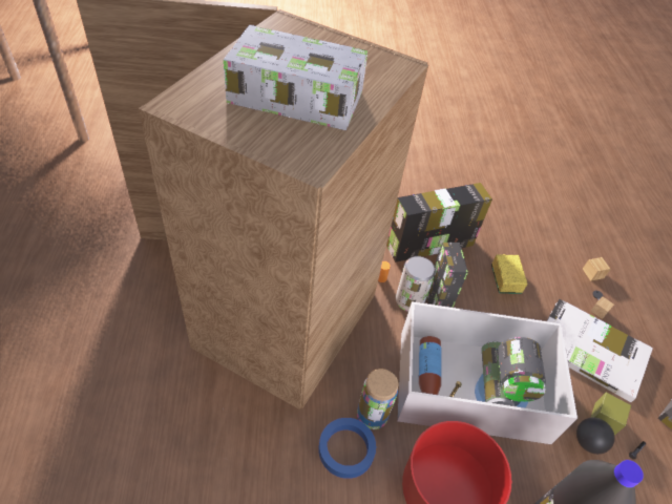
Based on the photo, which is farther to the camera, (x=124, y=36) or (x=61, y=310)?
(x=61, y=310)

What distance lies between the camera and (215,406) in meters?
1.07

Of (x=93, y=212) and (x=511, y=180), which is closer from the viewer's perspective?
(x=93, y=212)

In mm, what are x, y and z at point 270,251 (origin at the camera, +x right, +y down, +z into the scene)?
(-90, -1, 767)

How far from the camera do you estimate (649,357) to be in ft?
4.02

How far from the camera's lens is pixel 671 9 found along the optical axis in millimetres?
2385

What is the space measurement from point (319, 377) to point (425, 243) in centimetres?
42.3

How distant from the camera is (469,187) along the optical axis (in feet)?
4.24

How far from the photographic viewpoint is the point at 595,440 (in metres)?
1.03

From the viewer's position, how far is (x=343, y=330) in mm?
1118

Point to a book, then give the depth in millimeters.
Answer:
[602, 351], 1203 millimeters

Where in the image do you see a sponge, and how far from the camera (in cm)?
(508,274), 129.2 cm

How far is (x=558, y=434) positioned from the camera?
1.04 meters

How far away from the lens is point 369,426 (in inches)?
41.43

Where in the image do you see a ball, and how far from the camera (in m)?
[595,436], 1.030 m

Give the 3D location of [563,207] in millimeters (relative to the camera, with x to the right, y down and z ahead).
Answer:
(618, -121, 1517)

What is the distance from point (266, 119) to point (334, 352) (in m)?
0.57

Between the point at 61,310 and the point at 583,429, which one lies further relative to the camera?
the point at 61,310

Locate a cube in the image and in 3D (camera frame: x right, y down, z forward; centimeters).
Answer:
(611, 412), at (53.2, 30.9, 107.6)

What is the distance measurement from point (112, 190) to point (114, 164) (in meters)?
0.10

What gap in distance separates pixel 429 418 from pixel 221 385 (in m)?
0.41
